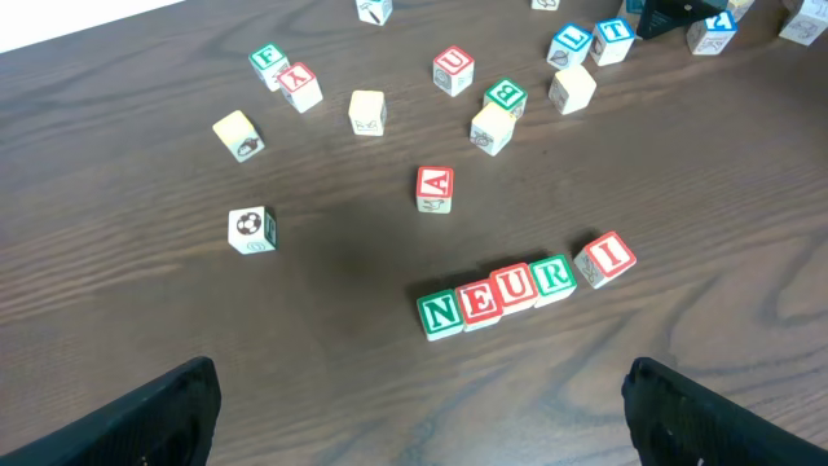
### Does the block seen at (604, 259) have to shift right or left so it's in the horizontal middle of the photo?
left

### Is the block seen at (604, 259) narrow enough to be grasped by fingers that can open only to 20 mm? Return a boolean.
false

### Image-space vertical direction needed to move the block seen at (604, 259) onto the white cube seen at (573, 86): up or down?
up

